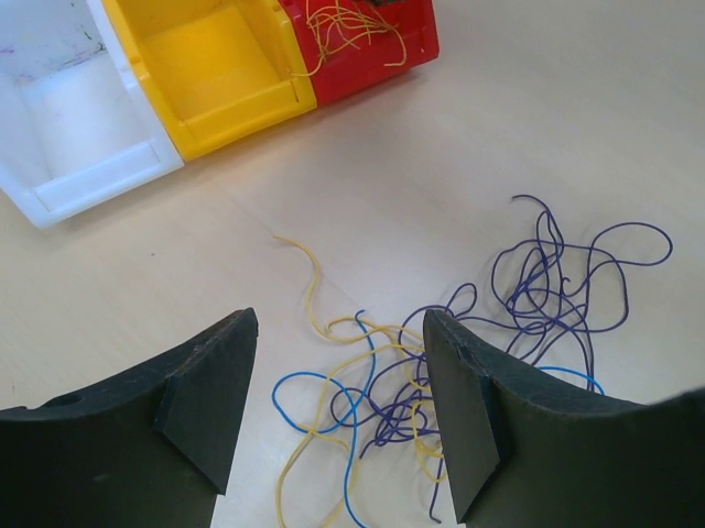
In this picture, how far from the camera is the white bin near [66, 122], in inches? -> 15.2in
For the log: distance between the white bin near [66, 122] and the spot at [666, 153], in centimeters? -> 54.1cm
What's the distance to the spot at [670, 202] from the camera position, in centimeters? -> 36.6cm
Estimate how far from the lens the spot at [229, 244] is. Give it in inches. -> 13.9in
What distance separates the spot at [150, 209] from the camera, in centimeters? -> 36.3cm
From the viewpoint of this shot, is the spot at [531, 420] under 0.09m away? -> yes
